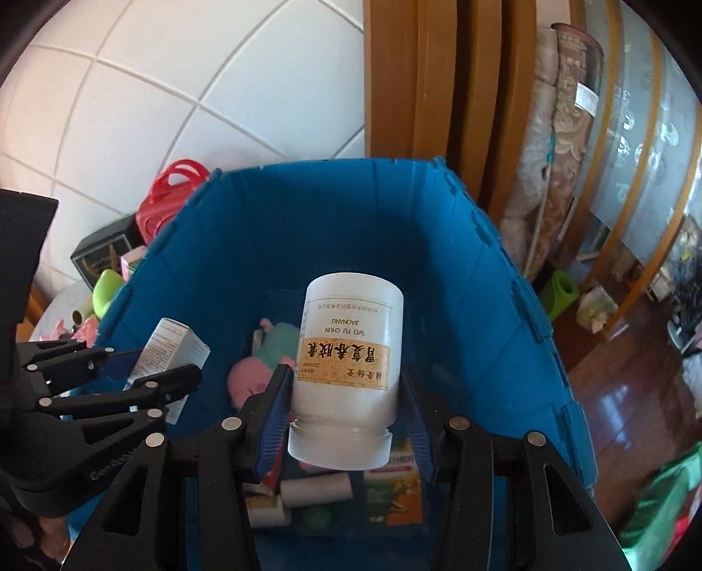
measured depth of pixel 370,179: 17.1 inches
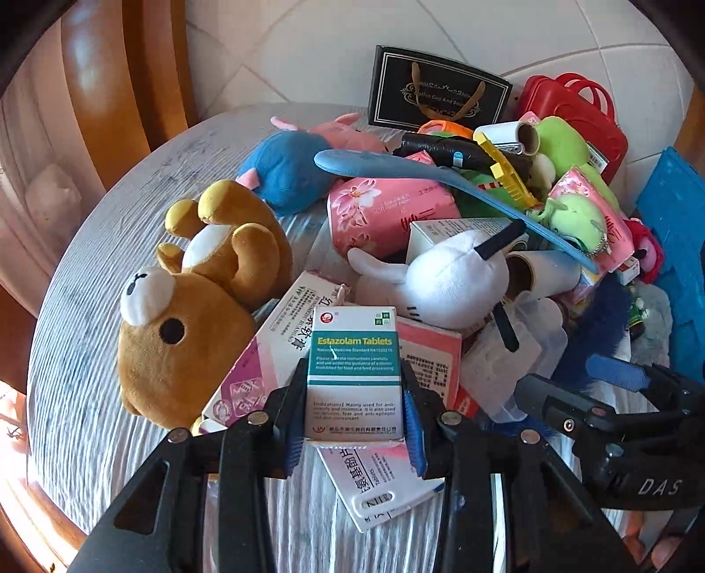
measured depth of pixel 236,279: 6.1 inches
